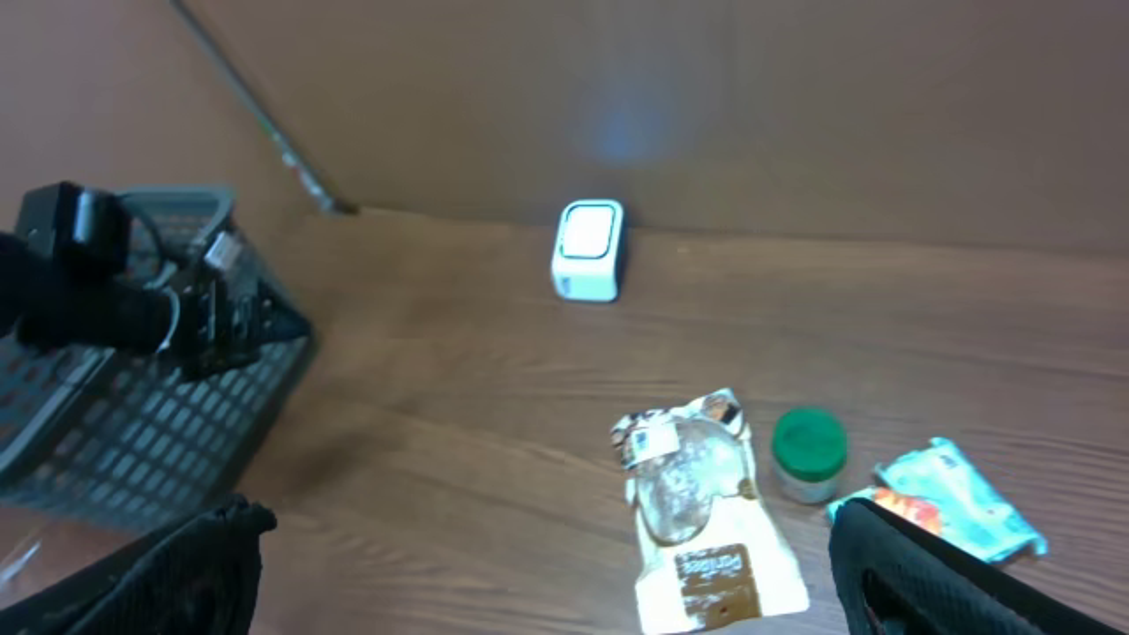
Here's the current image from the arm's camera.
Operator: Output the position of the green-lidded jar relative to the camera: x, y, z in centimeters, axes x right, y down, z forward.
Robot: (23.2, 11.4, 53.1)
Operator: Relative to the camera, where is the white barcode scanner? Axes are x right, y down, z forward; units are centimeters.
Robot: (3.7, -6.5, 77.8)
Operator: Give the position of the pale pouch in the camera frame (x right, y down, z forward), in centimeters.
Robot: (15.0, 24.9, 53.7)
